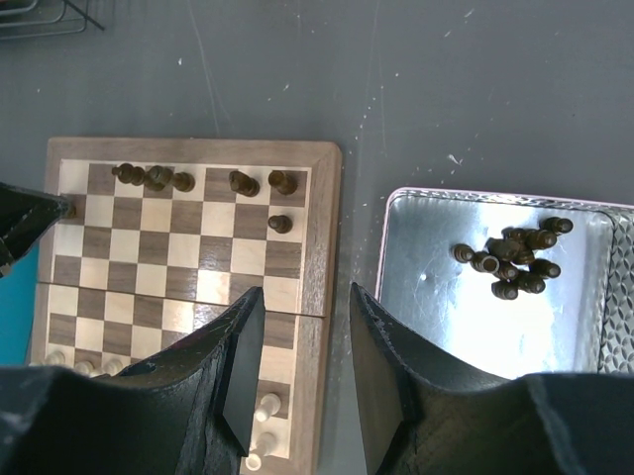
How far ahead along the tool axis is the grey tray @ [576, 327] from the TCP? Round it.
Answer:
0.06 metres.
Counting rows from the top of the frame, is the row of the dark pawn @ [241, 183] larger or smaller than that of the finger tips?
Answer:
Smaller.
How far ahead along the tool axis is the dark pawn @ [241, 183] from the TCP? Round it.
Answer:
0.14 metres.
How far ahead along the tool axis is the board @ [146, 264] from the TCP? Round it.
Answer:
0.13 metres.
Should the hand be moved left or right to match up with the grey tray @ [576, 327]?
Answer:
Right.
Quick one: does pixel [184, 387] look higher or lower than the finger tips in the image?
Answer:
Lower.
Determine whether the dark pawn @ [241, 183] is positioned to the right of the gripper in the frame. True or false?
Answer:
False.
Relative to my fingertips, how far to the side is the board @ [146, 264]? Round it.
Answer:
Left by 0.15 metres.
